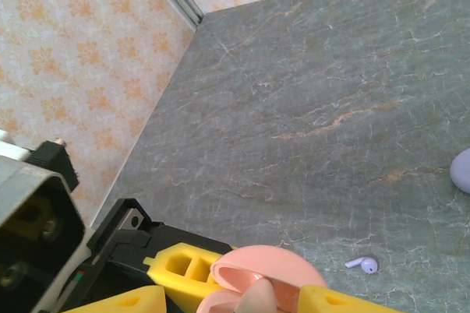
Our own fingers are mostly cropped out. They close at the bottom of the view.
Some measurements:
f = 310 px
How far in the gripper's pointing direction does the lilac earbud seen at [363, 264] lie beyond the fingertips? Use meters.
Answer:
0.180 meters
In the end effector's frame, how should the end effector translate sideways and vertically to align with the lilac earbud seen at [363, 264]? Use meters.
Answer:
right 0.138 meters, down 0.141 meters
